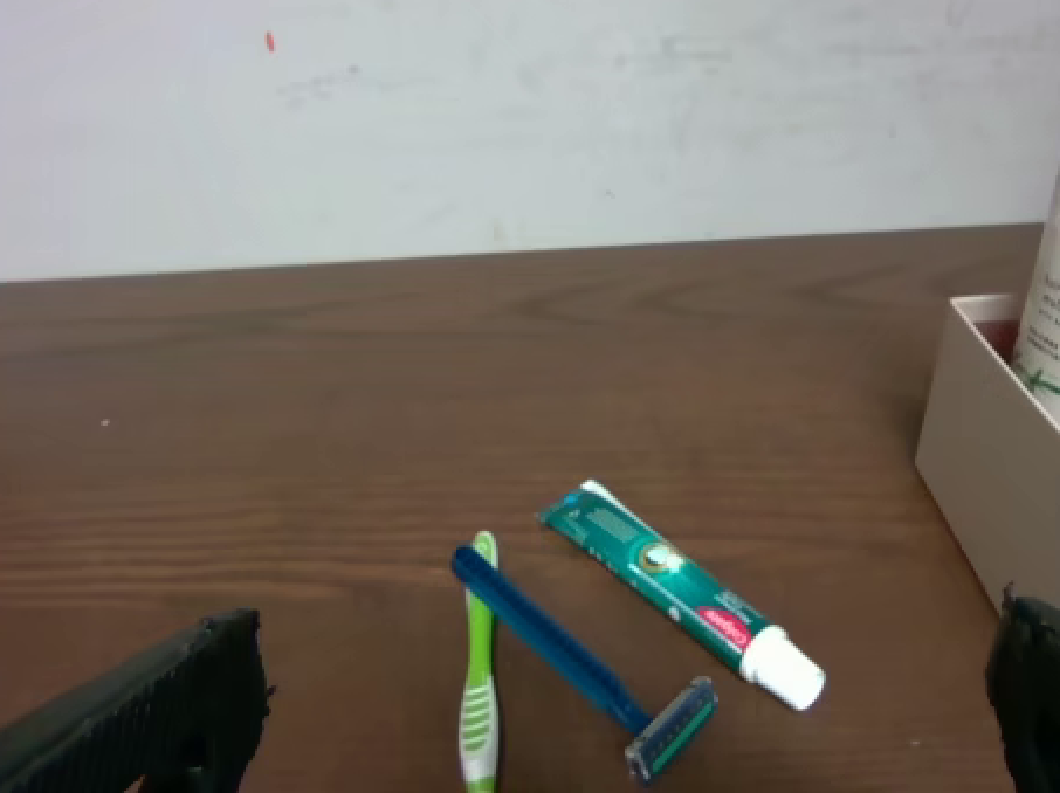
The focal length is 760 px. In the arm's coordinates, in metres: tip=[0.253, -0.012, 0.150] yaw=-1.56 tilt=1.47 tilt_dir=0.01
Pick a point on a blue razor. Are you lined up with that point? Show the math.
Blue razor: at (661, 733)
Spot straight below the gripper: below the image
Gap right in the image ≈ 0.015 m
Gap up in the image ≈ 0.083 m
Image right, in the arm's axes = (cos(yaw), sin(yaw)) = (cos(-1.56), sin(-1.56)) = (0.011, -1.000)
Image up, in the arm's axes = (-sin(yaw), cos(yaw)) = (1.000, 0.011)
Move = gap right × image right + gap up × image up = 0.015 × (0.011, -1.000) + 0.083 × (1.000, 0.011) = (0.083, -0.014) m
Goal = tip + move = (0.253, -0.012) + (0.083, -0.014) = (0.336, -0.026) m
Length of the move = √(0.083² + (-0.014)²) = 0.084 m
Lined up (within 0.02 m)? 0.084 ≥ 0.02, so no
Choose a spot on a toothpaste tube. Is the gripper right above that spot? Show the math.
Toothpaste tube: at (593, 520)
Spot straight below the gripper: below the image
Gap right in the image ≈ -0.009 m
Gap up in the image ≈ 0.181 m
Image right, in the arm's axes = (cos(yaw), sin(yaw)) = (cos(-1.56), sin(-1.56)) = (0.011, -1.000)
Image up, in the arm's axes = (-sin(yaw), cos(yaw)) = (1.000, 0.011)
Move = gap right × image right + gap up × image up = -0.009 × (0.011, -1.000) + 0.181 × (1.000, 0.011) = (0.181, 0.011) m
Goal = tip + move = (0.253, -0.012) + (0.181, 0.011) = (0.434, -0.001) m
Length of the move = √(0.181² + 0.011²) = 0.181 m
Lined up (within 0.02 m)? 0.181 ≥ 0.02, so no
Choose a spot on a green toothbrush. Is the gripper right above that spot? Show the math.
Green toothbrush: at (478, 707)
Spot straight below the gripper: below the image
Gap right in the image ≈ -0.045 m
Gap up in the image ≈ 0.090 m
Image right, in the arm's axes = (cos(yaw), sin(yaw)) = (cos(-1.56), sin(-1.56)) = (0.011, -1.000)
Image up, in the arm's axes = (-sin(yaw), cos(yaw)) = (1.000, 0.011)
Move = gap right × image right + gap up × image up = -0.045 × (0.011, -1.000) + 0.090 × (1.000, 0.011) = (0.090, 0.046) m
Goal = tip + move = (0.253, -0.012) + (0.090, 0.046) = (0.343, 0.034) m
Length of the move = √(0.090² + 0.046²) = 0.101 m
Lined up (within 0.02 m)? 0.101 ≥ 0.02, so no
